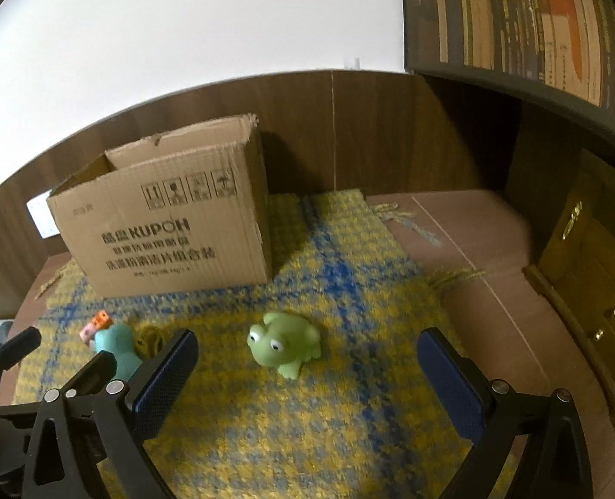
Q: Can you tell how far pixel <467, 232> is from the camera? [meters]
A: Its depth is about 0.345 meters.
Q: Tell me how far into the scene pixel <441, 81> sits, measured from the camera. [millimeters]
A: Roughly 318 millimeters from the viewpoint.
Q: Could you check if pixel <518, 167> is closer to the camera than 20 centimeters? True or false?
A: false
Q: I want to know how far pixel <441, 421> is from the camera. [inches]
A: Somewhere near 5.8 inches.
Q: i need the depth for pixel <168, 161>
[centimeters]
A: Roughly 17.6 centimeters from the viewpoint.
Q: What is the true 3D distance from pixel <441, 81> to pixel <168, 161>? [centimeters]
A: Straight line: 40.1 centimeters.
